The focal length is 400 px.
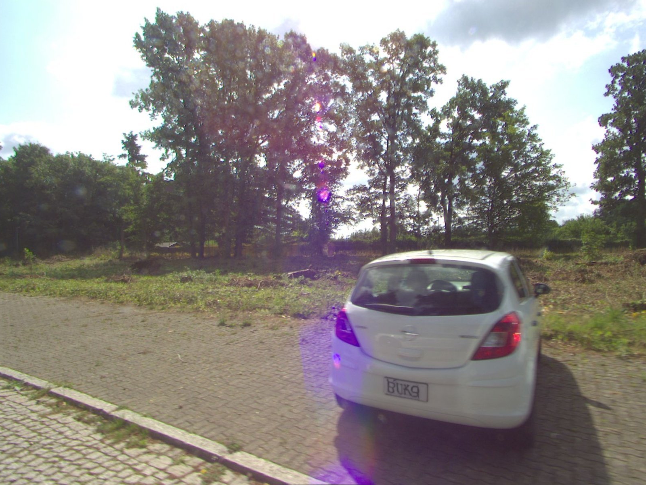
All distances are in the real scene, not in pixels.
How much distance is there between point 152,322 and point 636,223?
195 ft

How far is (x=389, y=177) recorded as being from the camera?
44.0 metres

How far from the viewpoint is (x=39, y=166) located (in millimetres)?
64478

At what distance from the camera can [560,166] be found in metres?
41.2

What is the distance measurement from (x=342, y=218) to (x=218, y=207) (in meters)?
15.6

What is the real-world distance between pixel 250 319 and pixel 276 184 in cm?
4595

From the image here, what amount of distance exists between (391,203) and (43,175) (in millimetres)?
51465

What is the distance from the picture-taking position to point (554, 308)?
24.7ft

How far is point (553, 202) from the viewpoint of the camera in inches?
1540

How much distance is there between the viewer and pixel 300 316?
8.64 m

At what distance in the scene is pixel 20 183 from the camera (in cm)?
6523

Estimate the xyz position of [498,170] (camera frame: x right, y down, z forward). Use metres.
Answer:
(18.07, -7.14, 40.90)

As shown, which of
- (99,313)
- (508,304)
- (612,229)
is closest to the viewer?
(508,304)

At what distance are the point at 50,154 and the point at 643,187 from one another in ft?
287

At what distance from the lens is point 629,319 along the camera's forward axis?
6.79m

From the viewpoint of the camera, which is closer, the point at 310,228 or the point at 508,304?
the point at 508,304

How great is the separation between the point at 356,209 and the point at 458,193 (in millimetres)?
12580

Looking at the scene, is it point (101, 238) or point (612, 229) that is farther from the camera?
point (101, 238)

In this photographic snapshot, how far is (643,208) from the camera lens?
1674 inches

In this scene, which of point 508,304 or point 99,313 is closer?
point 508,304

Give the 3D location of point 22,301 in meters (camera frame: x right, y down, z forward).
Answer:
(-9.37, 1.76, 12.37)

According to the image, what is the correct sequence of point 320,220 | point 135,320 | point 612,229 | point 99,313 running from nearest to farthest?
point 135,320 → point 99,313 → point 320,220 → point 612,229

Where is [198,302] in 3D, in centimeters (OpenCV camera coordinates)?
(-312, 146, 993)
